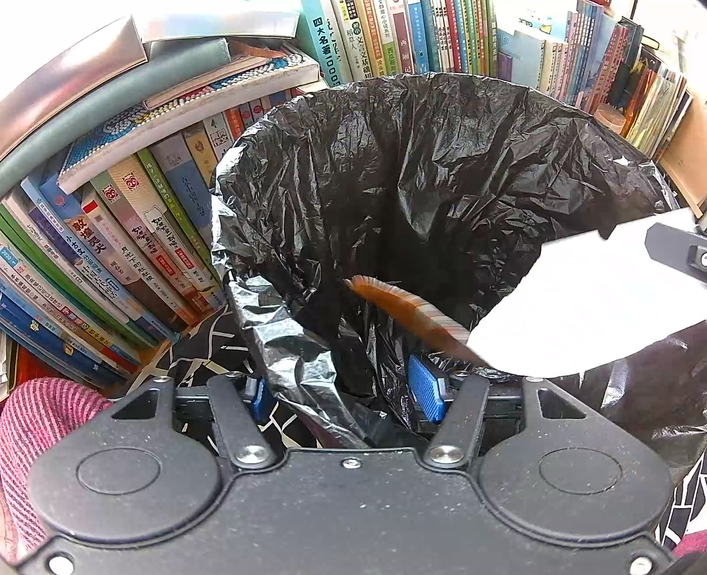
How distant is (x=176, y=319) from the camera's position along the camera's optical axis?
31.8cm

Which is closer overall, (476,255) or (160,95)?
(160,95)

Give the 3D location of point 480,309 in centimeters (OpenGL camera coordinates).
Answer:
(13.4, -3.0, -31.3)

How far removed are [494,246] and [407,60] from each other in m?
0.192

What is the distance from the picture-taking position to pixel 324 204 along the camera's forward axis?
210 mm

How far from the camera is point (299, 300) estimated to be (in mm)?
189

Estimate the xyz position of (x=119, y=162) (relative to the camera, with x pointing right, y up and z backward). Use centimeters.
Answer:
(-16.1, 8.2, -17.7)

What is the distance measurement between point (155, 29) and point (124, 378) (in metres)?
0.345

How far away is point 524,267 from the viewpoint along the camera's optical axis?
27.0cm

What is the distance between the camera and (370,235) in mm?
266

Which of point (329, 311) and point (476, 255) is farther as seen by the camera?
point (476, 255)

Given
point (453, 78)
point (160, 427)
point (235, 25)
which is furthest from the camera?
point (453, 78)

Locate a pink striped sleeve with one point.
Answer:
(39, 416)

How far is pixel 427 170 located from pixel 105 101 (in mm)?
233

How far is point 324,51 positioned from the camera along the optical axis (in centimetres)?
19.7

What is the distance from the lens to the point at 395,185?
0.238 m

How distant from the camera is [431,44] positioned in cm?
24.7

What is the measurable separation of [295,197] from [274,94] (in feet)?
0.268

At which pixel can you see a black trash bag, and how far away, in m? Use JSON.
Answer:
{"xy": [442, 176], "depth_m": 0.239}
